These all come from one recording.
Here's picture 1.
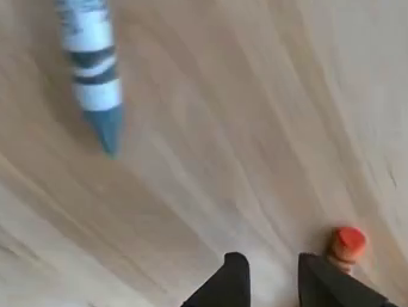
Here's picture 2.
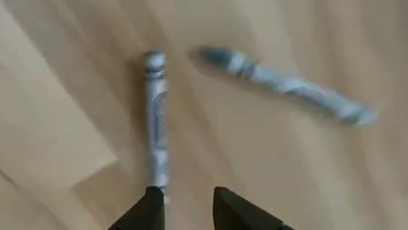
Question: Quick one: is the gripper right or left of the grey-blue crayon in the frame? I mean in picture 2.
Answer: left

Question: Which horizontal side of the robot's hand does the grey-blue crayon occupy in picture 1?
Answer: left

